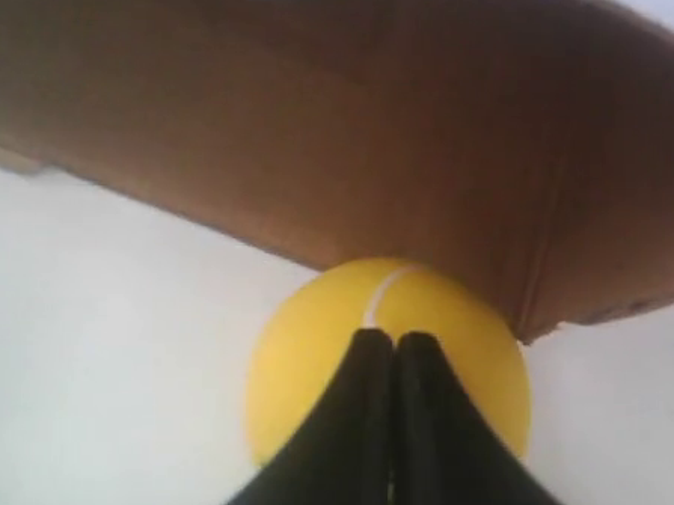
the box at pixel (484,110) lateral position vs fingertips: 2.7 centimeters right
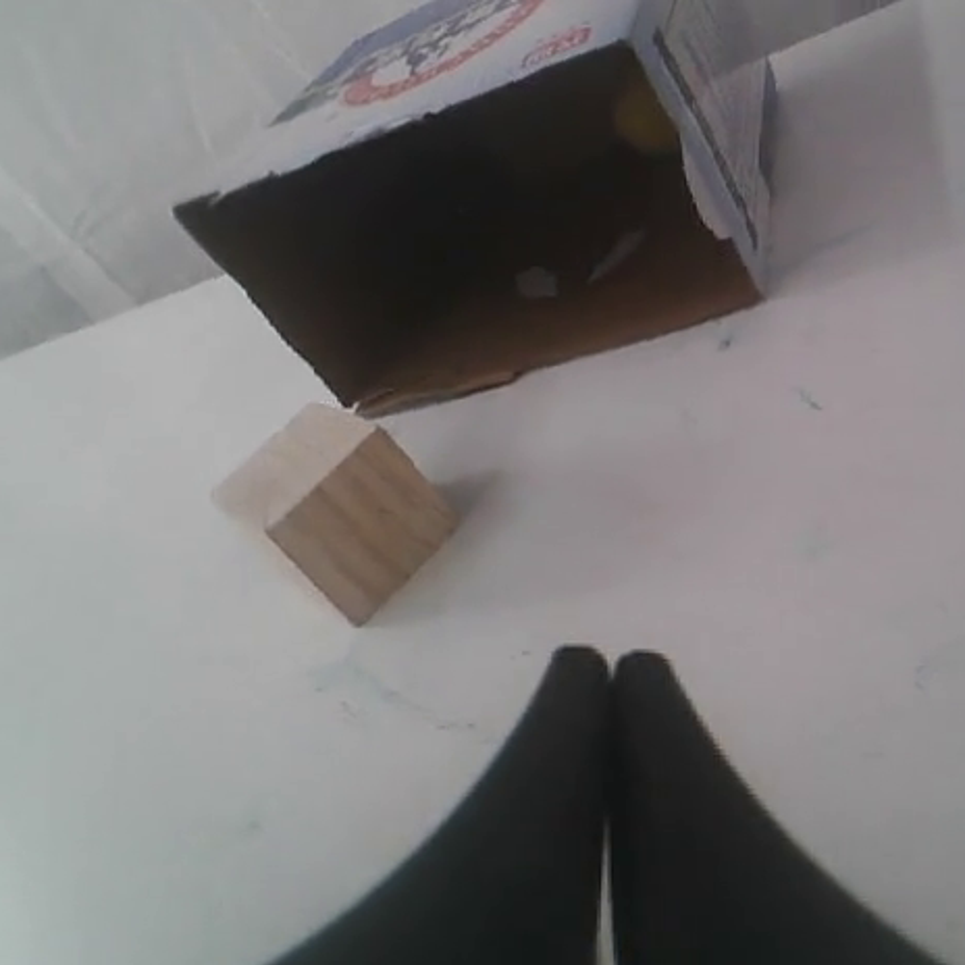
the cube lateral position vs fingertips: 10.1 centimeters left
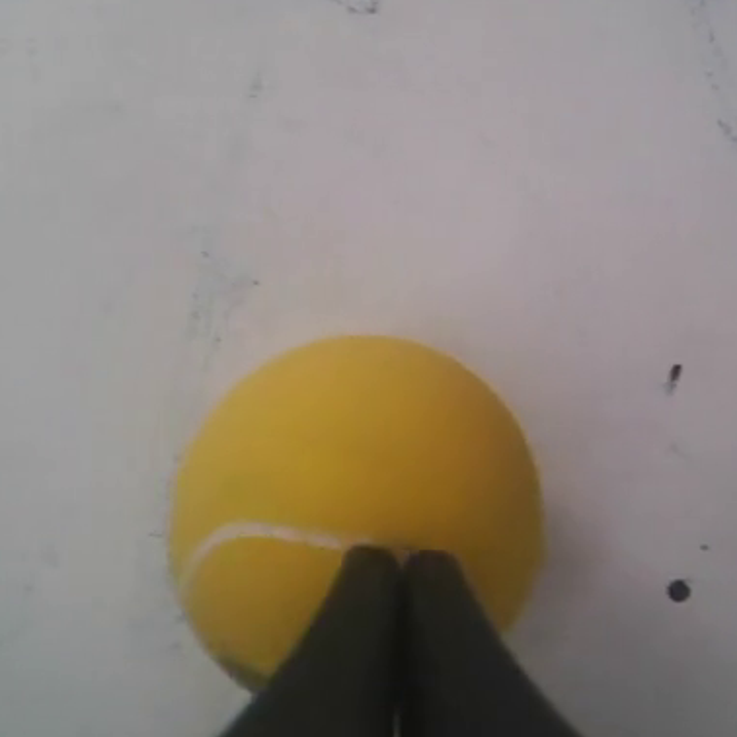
the yellow tennis ball lateral position vs fingertips: 0.5 centimeters left
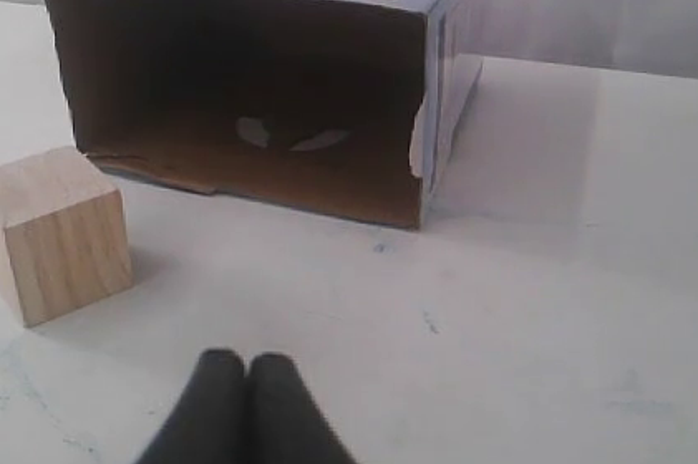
the cube at pixel (47,211) lateral position vs fingertips: 9.0 centimeters left
